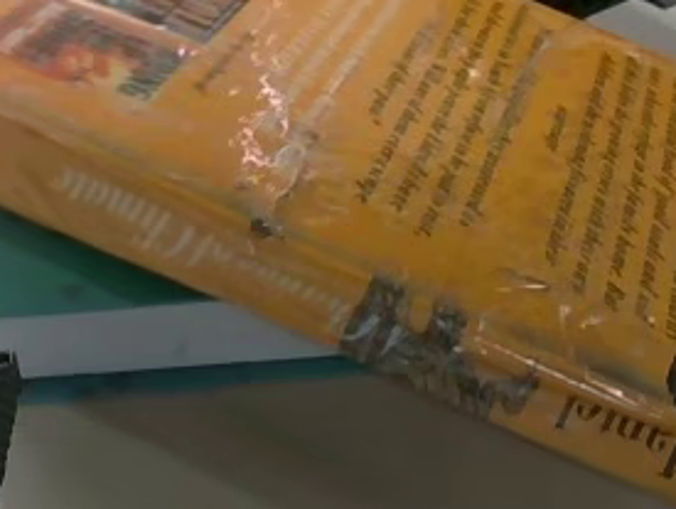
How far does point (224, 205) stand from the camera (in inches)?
8.31

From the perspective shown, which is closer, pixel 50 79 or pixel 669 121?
pixel 50 79

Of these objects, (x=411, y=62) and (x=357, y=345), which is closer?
(x=357, y=345)

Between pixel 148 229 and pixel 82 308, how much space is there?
2.3cm

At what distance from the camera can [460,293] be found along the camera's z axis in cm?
21.0

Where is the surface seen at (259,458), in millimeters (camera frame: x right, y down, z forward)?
(-19, 50, 233)

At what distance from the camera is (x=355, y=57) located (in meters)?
0.264

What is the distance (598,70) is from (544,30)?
21mm

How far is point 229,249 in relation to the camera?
21.3 centimetres

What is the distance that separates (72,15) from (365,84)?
7.7 cm

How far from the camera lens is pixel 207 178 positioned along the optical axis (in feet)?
0.705

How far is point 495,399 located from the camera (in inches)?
8.30

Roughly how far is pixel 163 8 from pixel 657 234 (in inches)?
5.45

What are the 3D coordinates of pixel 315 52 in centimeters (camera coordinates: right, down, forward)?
(-0.6, -5.3, 26.2)

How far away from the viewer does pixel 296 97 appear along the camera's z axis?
0.802ft

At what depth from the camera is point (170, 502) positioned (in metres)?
0.217

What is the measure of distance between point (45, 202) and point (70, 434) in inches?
2.16

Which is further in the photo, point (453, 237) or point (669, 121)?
point (669, 121)

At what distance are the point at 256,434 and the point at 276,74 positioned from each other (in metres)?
0.091

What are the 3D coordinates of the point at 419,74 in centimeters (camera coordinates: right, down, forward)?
(2.1, -4.8, 26.6)

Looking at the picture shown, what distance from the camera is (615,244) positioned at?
0.234 metres
